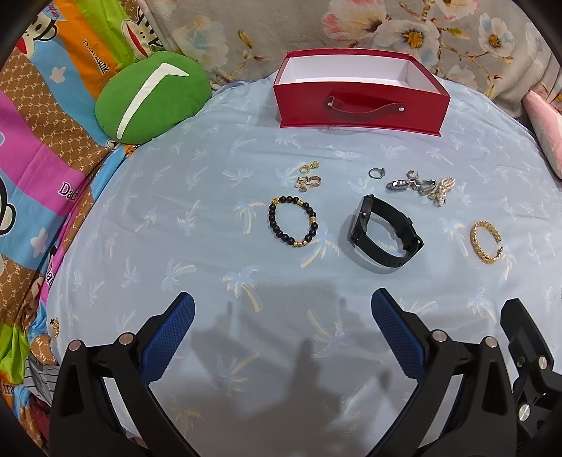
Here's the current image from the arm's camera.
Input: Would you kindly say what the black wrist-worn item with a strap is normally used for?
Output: Telling the time
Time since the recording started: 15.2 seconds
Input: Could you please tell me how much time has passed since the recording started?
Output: 15.2 seconds have passed since the recording started.
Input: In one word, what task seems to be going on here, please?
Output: Tidying
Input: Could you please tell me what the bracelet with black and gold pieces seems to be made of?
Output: Beads
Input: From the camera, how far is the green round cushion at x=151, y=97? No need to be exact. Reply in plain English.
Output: Estimated at 438 millimetres.
